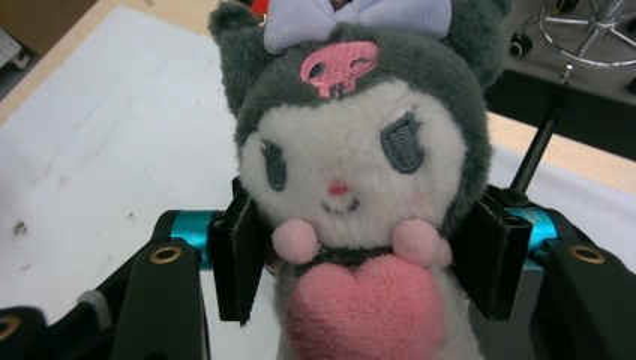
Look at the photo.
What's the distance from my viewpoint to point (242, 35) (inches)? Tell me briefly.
Measured from the camera, point (242, 35) is 3.2in away.
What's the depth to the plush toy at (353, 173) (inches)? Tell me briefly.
The plush toy at (353, 173) is at a depth of 2.8in.
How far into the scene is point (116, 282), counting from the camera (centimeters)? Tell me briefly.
Point (116, 282) appears at a camera distance of 6.8cm.
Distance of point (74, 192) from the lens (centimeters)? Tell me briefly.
Seen from the camera, point (74, 192) lies at a depth of 39.8cm.
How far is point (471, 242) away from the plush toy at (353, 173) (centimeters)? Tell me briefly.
Measured point to point, point (471, 242) and the plush toy at (353, 173) are 3.8cm apart.
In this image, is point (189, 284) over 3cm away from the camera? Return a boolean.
true
